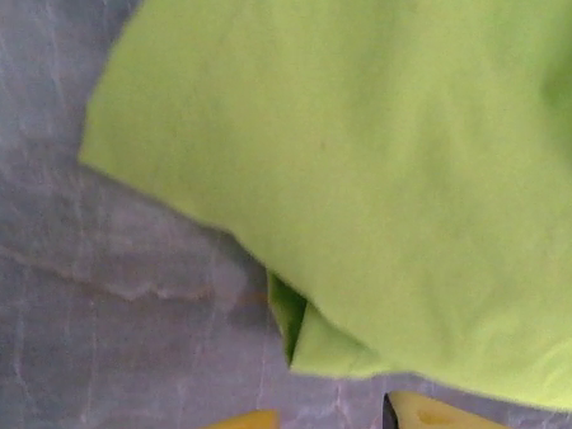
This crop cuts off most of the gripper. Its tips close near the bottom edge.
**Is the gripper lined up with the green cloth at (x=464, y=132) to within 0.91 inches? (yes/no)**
No.

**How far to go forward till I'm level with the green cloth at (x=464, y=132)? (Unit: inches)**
About 3 inches.

